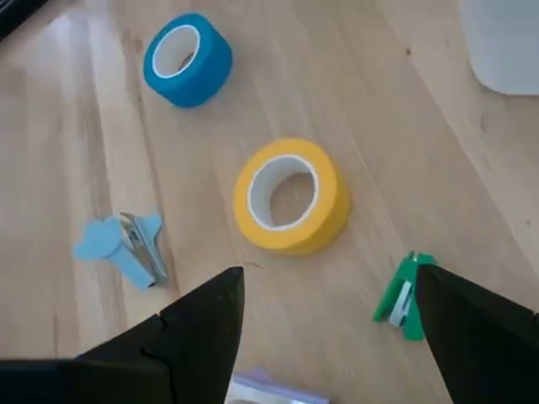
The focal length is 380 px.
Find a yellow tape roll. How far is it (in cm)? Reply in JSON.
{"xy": [289, 157], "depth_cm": 20.9}
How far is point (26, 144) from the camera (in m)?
0.37
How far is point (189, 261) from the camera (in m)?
0.25
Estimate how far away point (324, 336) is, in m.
0.20
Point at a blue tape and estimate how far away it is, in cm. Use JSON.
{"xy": [187, 76], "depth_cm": 25.9}
